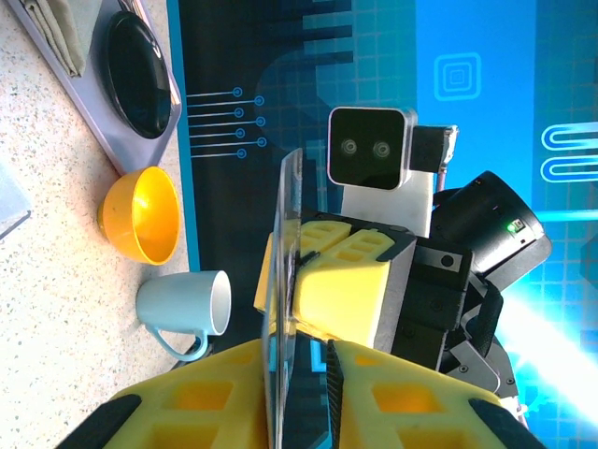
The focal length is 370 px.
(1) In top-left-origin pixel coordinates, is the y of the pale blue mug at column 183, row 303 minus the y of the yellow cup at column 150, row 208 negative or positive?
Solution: positive
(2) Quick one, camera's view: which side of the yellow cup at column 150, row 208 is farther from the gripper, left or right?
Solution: left
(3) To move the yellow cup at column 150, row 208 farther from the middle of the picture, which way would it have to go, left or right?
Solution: left
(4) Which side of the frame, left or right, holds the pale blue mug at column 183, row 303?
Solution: left
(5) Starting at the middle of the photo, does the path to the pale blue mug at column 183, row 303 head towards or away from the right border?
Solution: away from
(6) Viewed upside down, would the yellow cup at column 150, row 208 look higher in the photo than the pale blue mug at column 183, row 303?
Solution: no
